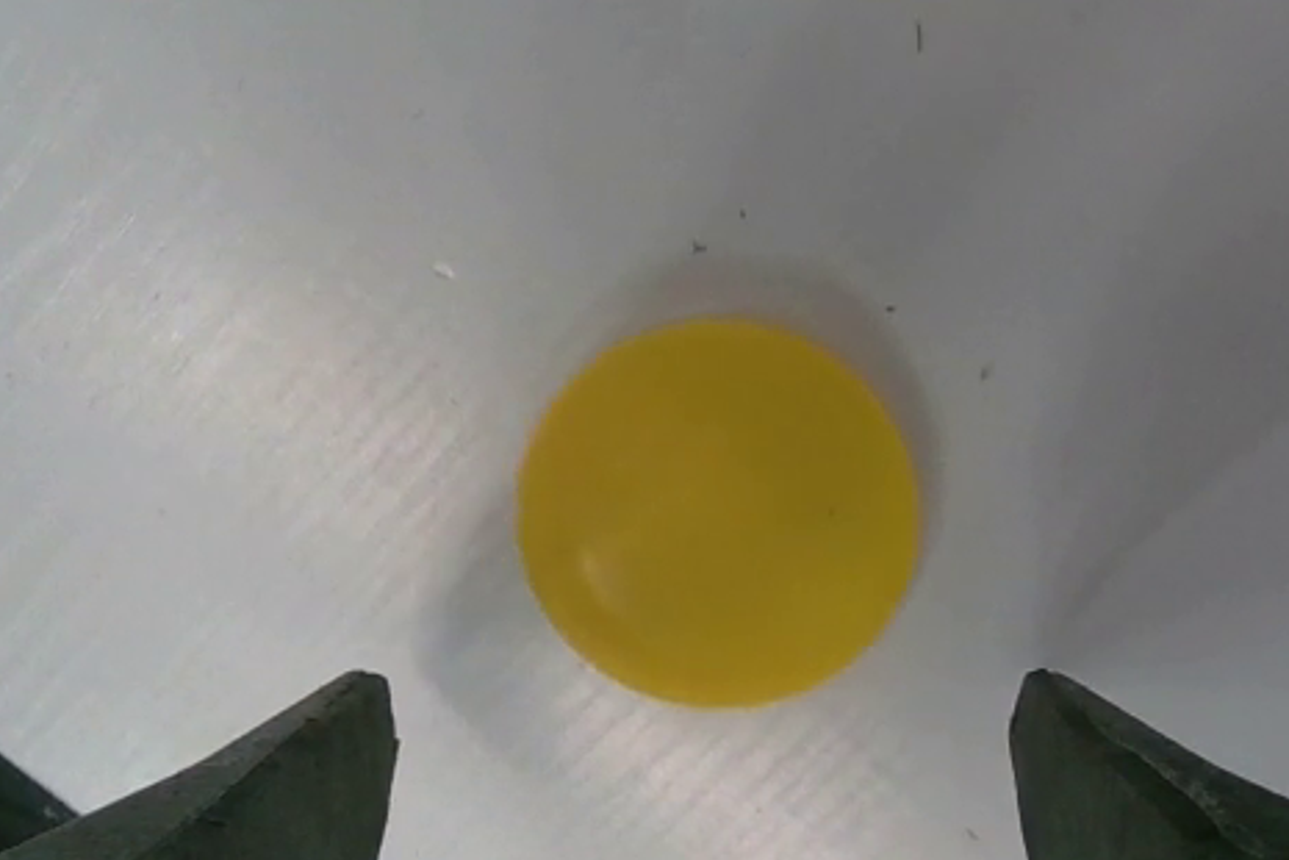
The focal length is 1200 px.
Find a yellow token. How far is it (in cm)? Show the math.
Location: (719, 489)
Opposite edges: (578, 375), (857, 653)
Span in pixels = sqrt((857 - 578)^2 + (653 - 375)^2) = 394 px
Physical span ≈ 5.0 cm
Distance from the camera = focal length * physical span / span in pixels = 1200 * 5.0 / 394 = 15.2 cm
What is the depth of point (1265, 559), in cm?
15.1
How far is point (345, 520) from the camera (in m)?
0.158
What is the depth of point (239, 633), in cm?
16.5
